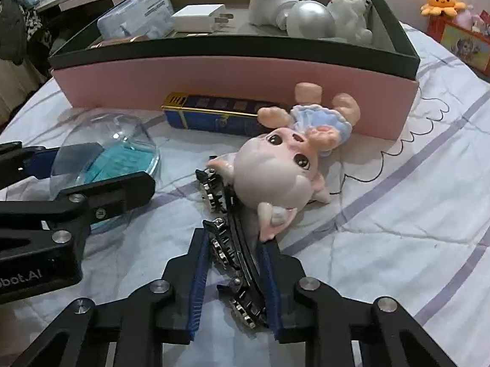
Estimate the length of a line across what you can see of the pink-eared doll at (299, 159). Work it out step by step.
Real span ≈ 5.6 cm
Endpoints: (263, 108), (329, 200)
Span in the image = √((329 − 263)² + (200 − 108)²) = 113 px
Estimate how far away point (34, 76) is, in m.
1.808
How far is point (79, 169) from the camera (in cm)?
13.8
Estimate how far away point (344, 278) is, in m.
0.101
